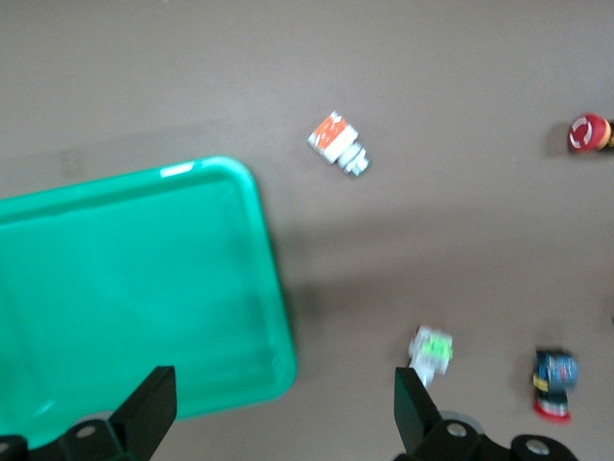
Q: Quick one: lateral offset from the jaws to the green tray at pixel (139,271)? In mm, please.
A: Left: 175 mm.
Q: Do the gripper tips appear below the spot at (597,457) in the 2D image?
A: No.
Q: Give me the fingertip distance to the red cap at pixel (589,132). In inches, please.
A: 15.7 in.
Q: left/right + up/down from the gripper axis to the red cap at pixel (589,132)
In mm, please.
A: Right: 295 mm; up: 148 mm.
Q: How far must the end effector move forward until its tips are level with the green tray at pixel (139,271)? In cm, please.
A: 23.8 cm.
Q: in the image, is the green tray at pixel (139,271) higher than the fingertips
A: Yes.
